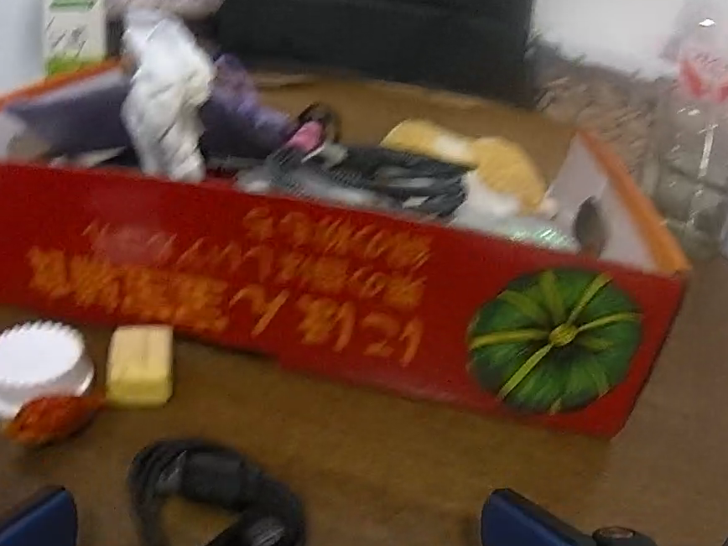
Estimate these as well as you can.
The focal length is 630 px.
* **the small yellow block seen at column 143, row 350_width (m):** 0.023
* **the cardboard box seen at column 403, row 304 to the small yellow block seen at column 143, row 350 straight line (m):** 0.095
